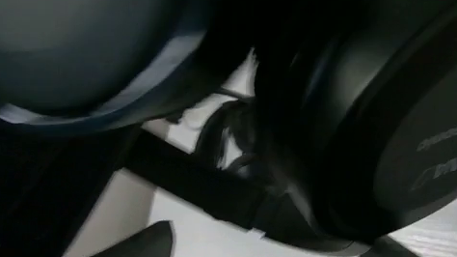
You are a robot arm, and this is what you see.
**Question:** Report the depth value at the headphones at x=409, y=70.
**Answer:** approximately 7.4 centimetres

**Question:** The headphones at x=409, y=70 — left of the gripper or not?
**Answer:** nope

